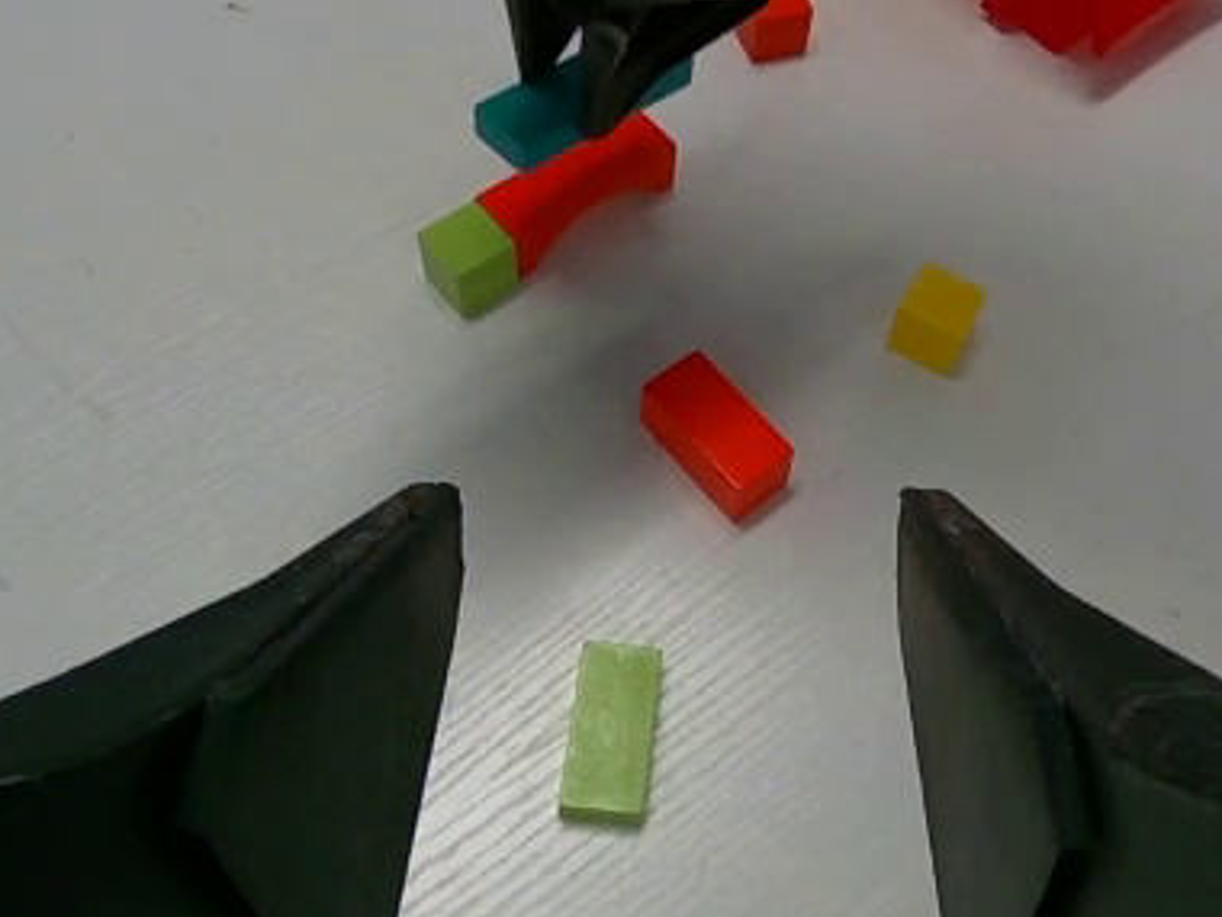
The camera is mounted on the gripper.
Given the red bar at <702, 423>, is the lime green cube at <467, 255> left or right of it in the image?
left
Looking at the gripper camera image, is the lime green bar at <619, 674> wider than 1 cm?
yes
In terms of width, is the red bar at <702, 423> larger than 4 cm?
no
